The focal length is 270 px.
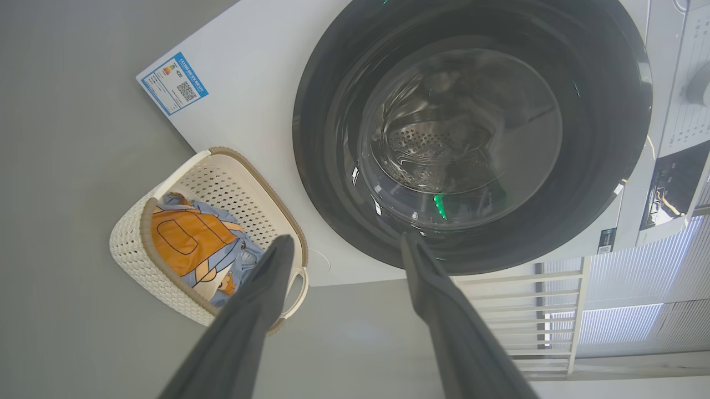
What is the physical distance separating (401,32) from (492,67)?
13.5cm

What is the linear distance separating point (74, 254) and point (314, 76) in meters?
0.378

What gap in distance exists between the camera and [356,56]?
1.092ft

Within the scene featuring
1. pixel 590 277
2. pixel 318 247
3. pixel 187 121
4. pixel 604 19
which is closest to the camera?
pixel 604 19

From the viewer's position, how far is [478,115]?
1.393 ft

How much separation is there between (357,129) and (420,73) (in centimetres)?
11.9

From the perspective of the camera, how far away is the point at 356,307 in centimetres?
96.9

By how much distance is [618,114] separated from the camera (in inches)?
12.85

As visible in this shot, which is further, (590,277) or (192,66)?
(590,277)

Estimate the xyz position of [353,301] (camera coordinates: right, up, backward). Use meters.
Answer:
(-0.004, -0.384, -0.966)

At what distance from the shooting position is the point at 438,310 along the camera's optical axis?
76 millimetres

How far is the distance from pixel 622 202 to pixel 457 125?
29.6 cm

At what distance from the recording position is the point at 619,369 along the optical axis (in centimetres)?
194.3

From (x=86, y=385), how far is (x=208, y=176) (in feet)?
1.033

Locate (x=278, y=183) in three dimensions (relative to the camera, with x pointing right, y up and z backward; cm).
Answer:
(-13.9, 1.6, -50.7)

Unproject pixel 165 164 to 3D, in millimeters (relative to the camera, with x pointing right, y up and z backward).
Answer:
(-326, 47, -467)

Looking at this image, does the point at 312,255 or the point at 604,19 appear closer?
the point at 604,19

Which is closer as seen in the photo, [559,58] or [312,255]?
[559,58]

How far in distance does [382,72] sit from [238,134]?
0.830 feet

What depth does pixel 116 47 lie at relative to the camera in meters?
0.430

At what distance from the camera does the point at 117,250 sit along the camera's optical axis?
0.356m

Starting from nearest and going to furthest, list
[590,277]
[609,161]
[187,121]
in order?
[609,161]
[187,121]
[590,277]

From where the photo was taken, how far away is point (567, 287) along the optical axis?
5.166 ft
